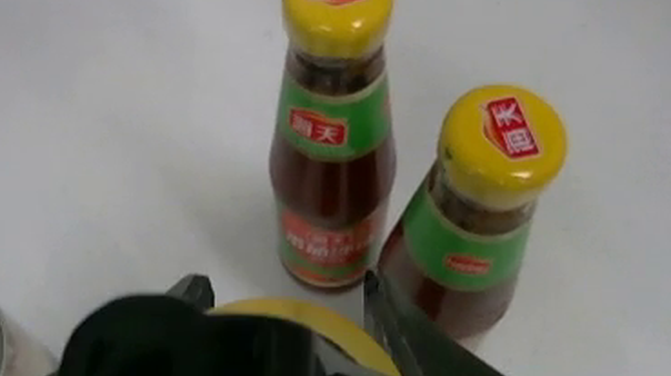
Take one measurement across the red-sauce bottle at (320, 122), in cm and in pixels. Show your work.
Actual span ≈ 4.0 cm
Endpoints: (277, 122), (390, 122)
Span in pixels = 390 - 277 = 113 px
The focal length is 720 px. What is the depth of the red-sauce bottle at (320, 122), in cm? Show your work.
Depth = focal length * actual span / span in pixels = 720 * 4.0 / 113 = 25.5 cm
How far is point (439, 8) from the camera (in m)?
0.455
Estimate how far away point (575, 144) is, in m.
0.406
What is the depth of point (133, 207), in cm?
38.8
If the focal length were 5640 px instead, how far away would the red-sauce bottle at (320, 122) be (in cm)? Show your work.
Depth = focal length * actual span / span in pixels = 5640 * 4.0 / 113 = 199.6 cm
